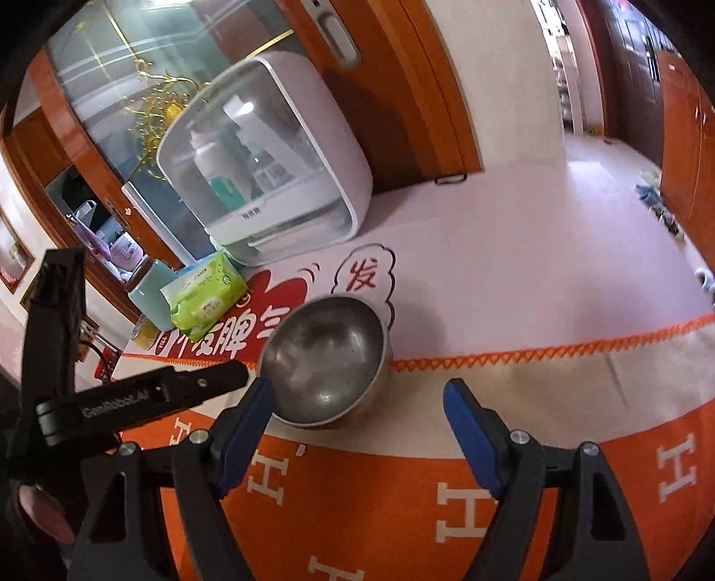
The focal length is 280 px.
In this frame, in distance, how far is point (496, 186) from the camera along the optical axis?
1.066 feet

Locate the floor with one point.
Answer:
(625, 179)

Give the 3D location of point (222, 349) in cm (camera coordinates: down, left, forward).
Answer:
(5.8, 19.3, 34.9)

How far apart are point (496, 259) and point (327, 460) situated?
0.24m

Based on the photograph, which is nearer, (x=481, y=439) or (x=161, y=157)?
(x=481, y=439)

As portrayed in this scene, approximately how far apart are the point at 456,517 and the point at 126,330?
1.83 meters

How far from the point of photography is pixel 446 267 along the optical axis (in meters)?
0.27

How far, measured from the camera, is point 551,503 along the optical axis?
0.351 feet

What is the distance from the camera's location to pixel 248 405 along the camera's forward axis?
9.4 cm

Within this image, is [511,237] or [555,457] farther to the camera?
[511,237]

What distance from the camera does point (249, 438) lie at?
8.6 cm

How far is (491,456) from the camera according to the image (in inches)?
2.73

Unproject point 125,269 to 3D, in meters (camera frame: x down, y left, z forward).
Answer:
(-0.216, 1.311, 1.111)

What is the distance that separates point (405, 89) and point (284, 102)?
183 mm

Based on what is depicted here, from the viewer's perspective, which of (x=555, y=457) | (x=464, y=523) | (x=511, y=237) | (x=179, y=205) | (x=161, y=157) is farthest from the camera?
(x=179, y=205)

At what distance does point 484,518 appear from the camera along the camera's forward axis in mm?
123

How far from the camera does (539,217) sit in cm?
25.7

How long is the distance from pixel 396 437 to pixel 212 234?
1.283 feet
